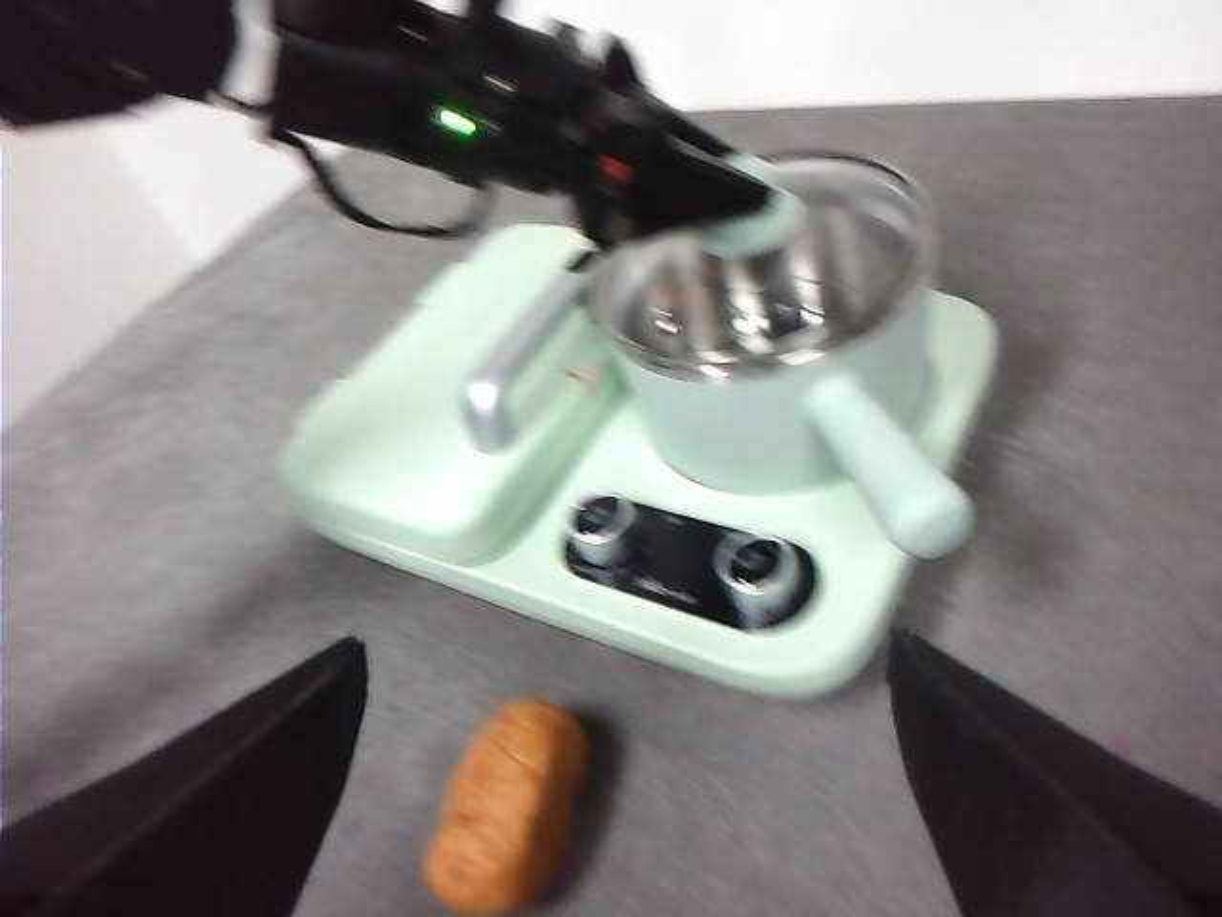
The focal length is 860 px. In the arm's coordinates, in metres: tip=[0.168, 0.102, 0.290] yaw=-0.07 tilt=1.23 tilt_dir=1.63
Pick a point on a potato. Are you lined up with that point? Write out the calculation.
Potato: at (510, 805)
Where the gripper would land, going straight down: below the picture
Offset right in the picture: about -0.125 m
Offset up in the picture: about 0.100 m
Picture right, in the arm's axes = (cos(yaw), sin(yaw)) = (cos(-0.07), sin(-0.07)) = (0.998, -0.070)
Picture up, in the arm's axes = (-sin(yaw), cos(yaw)) = (0.070, 0.998)
Move = offset right * picture right + offset up * picture up = -0.125 * (0.998, -0.070) + 0.100 * (0.070, 0.998) = (-0.118, 0.109) m
Target = tip + move = (0.168, 0.102) + (-0.118, 0.109) = (0.050, 0.211) m
Distance to move = sqrt((-0.118)^2 + 0.109^2) = 0.161 m
Lined up (within 0.02 m)? 0.161 >= 0.02, so no
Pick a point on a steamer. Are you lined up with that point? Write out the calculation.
Steamer: at (764, 409)
Where the gripper would land, going straight down: below the picture
Offset right in the picture: about 0.014 m
Offset up in the picture: about 0.226 m
Picture right, in the arm's axes = (cos(yaw), sin(yaw)) = (cos(-0.07), sin(-0.07)) = (0.998, -0.070)
Picture up, in the arm's axes = (-sin(yaw), cos(yaw)) = (0.070, 0.998)
Move = offset right * picture right + offset up * picture up = 0.014 * (0.998, -0.070) + 0.226 * (0.070, 0.998) = (0.030, 0.225) m
Target = tip + move = (0.168, 0.102) + (0.030, 0.225) = (0.198, 0.327) m
Distance to move = sqrt(0.030^2 + 0.225^2) = 0.227 m
Lined up (within 0.02 m)? 0.227 >= 0.02, so no
